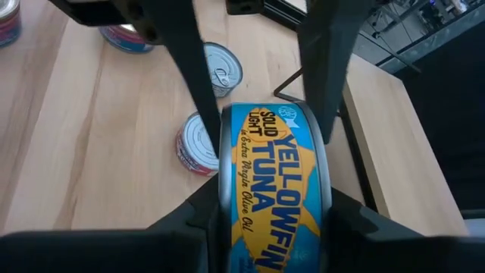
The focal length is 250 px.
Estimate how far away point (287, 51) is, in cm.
57.1
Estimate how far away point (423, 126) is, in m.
1.139
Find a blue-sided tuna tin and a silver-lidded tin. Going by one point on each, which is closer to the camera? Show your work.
Blue-sided tuna tin: at (275, 197), depth: about 7.5 cm
Silver-lidded tin: at (195, 154), depth: about 30.0 cm
Comparison: 7.5 < 30.0
Answer: blue-sided tuna tin
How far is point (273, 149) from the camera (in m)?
0.081
